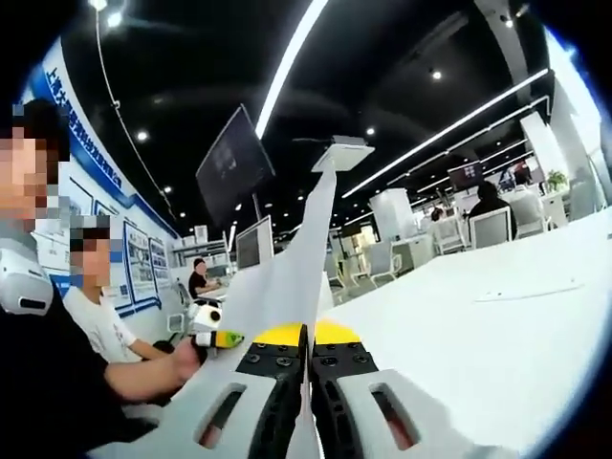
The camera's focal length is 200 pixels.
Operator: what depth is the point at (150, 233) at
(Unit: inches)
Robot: That's 113.1 in.
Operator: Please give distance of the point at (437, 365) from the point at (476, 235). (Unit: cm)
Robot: Just about 151.4 cm.
